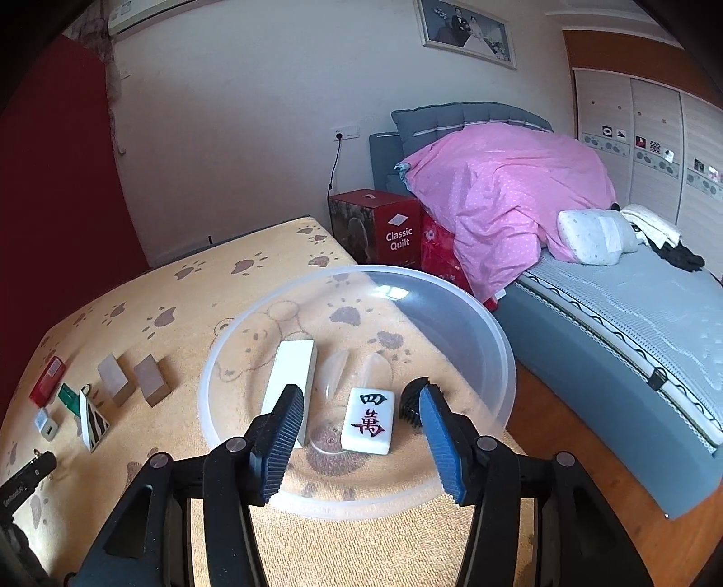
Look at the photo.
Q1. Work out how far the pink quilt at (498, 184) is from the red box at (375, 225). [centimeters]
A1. 60.6

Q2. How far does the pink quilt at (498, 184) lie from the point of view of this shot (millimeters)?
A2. 892

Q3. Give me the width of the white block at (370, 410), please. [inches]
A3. 1.1

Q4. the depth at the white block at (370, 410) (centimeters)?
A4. 16.5

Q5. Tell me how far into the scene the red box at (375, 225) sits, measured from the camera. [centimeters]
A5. 128.0

